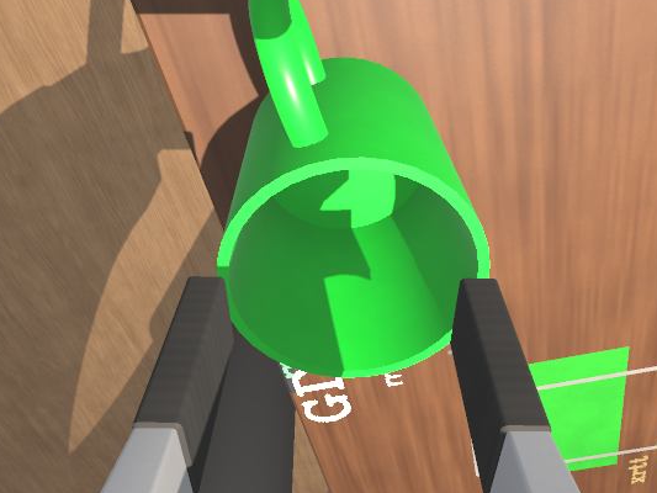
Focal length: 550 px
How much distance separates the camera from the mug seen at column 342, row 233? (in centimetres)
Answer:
The mug seen at column 342, row 233 sits about 23.0 centimetres away.
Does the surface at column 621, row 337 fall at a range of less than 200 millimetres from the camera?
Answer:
no
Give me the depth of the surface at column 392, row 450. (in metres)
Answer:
Close to 0.323 metres.
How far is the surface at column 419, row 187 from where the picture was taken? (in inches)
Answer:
I'd say 8.7 inches.
